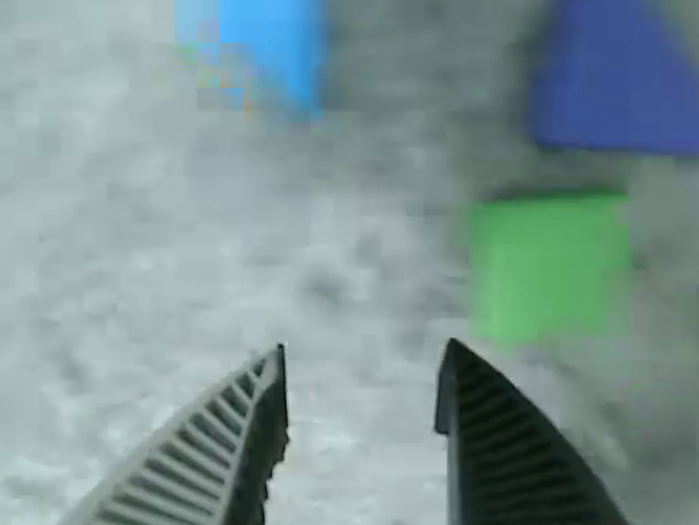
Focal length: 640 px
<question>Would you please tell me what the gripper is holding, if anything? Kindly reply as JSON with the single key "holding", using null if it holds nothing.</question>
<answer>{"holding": null}</answer>
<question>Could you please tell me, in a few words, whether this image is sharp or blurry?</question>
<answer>Blurry and pixelated</answer>
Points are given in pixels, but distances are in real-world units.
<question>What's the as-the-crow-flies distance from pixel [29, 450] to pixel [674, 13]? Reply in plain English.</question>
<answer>About 8.0 in apart.</answer>
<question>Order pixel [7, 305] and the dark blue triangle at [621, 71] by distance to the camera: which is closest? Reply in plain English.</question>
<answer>The dark blue triangle at [621, 71] sits closer.</answer>
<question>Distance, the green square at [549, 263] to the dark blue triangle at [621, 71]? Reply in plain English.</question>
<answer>Roughly 1.7 in.</answer>
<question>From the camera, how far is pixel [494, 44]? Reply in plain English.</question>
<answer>It's 5.7 in away.</answer>
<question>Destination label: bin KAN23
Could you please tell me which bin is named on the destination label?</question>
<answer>The destination label names bin KAN23.</answer>
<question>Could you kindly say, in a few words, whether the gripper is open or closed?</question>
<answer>The gripper is open</answer>
